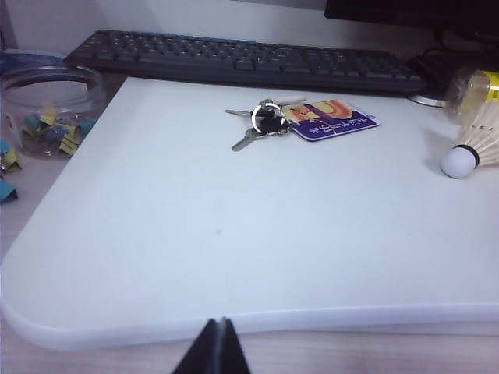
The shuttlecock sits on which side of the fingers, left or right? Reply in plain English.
My answer: right.

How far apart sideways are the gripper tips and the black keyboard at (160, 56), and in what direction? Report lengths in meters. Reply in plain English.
I'd say 0.110 m left.

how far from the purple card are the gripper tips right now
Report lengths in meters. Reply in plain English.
My estimate: 0.315 m.

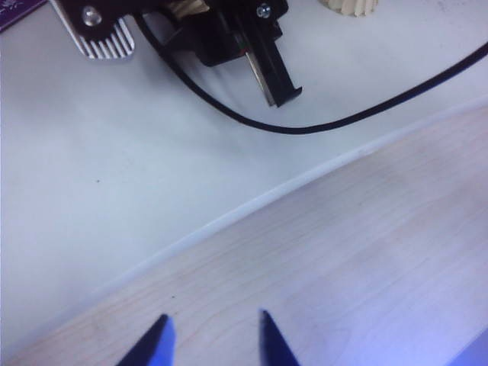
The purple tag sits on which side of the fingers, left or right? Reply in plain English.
My answer: left.

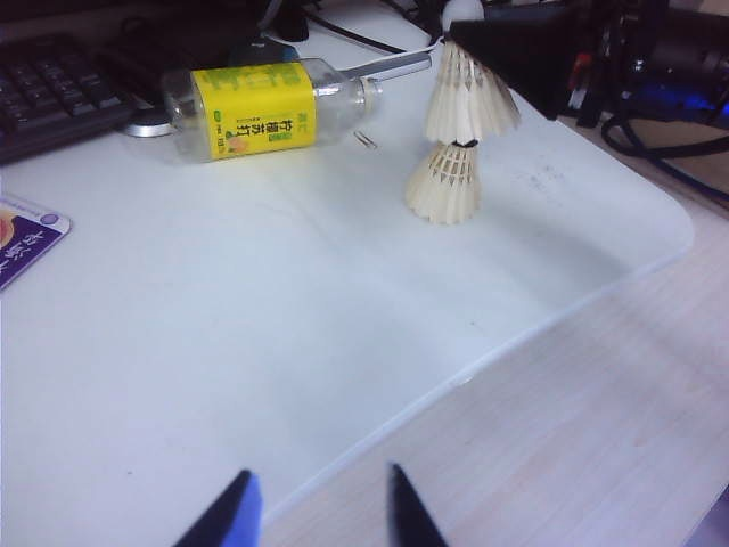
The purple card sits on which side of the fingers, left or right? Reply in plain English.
My answer: left.

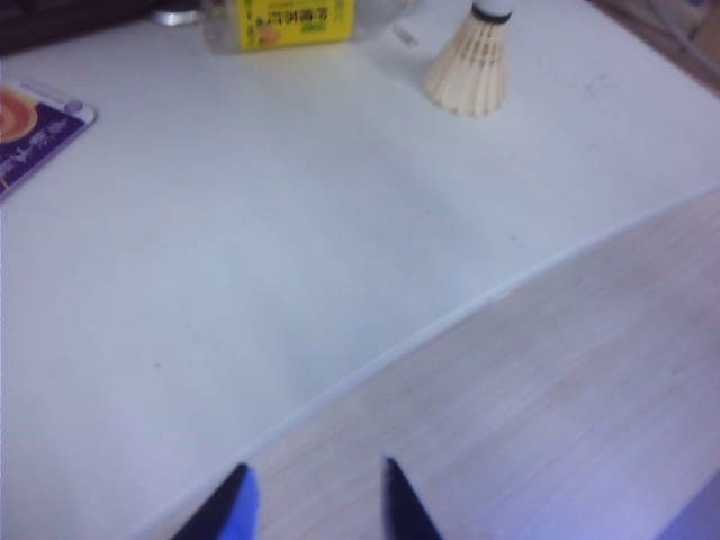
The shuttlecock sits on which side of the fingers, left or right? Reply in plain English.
My answer: right.

